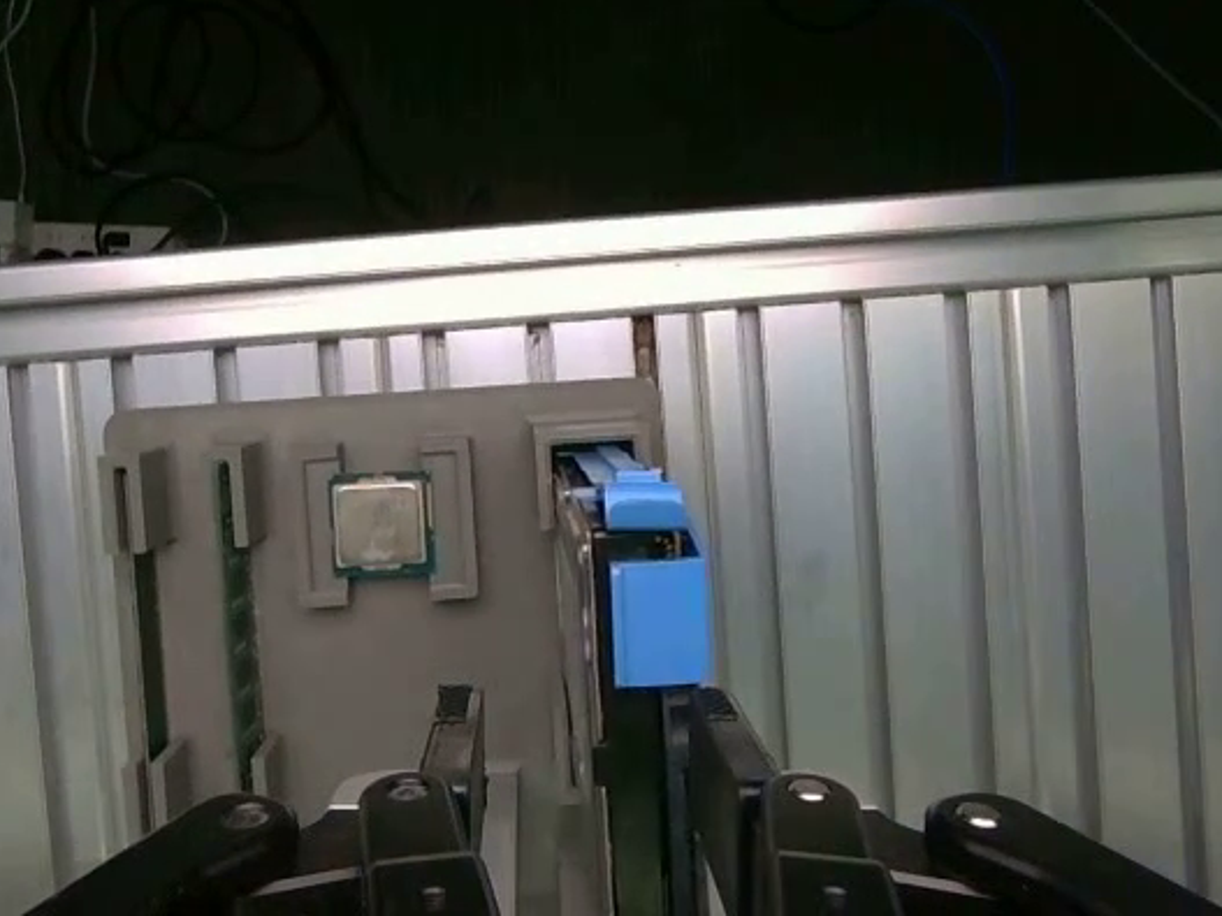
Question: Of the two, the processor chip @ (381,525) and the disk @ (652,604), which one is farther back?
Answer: the processor chip

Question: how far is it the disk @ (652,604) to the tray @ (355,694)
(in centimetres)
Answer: Around 19.4 cm.

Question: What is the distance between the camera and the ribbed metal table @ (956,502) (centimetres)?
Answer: I'd estimate 35.0 cm.

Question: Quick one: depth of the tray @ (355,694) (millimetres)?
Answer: Its depth is about 344 mm.

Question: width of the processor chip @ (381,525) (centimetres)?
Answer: 3.7 cm

